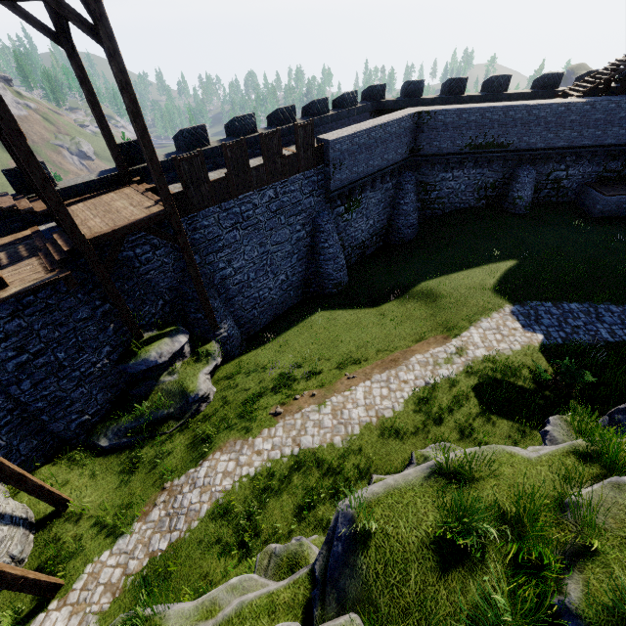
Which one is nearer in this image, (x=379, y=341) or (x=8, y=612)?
(x=8, y=612)

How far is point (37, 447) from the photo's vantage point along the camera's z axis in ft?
35.6

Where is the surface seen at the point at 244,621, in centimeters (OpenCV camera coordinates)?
(-115, 515, 522)

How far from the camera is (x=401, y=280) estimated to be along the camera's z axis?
20.1 metres

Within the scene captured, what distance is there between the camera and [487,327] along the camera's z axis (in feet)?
48.2

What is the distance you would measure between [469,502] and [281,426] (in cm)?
725

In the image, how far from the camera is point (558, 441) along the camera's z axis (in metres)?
8.16

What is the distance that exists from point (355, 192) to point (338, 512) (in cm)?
1766

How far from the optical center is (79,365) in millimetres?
11000

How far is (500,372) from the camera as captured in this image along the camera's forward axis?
41.5 feet

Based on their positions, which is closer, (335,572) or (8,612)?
(335,572)

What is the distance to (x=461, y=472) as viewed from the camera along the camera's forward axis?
592 cm

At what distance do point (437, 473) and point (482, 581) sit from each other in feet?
5.66

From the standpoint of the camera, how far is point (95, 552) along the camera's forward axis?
365 inches

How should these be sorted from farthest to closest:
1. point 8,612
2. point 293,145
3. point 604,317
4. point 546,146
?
point 546,146 → point 293,145 → point 604,317 → point 8,612

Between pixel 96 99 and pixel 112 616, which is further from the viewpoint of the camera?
pixel 96 99

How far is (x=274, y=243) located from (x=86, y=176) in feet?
28.1

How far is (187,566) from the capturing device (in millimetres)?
8531

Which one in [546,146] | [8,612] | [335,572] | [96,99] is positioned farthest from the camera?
[546,146]

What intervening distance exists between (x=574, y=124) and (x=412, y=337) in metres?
18.3

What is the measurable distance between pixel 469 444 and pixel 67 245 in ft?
48.1

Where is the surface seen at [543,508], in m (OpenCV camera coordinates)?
(3.71, 3.14, 5.04)

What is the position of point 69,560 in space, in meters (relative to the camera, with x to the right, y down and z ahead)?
(-7.09, 7.23, 9.12)
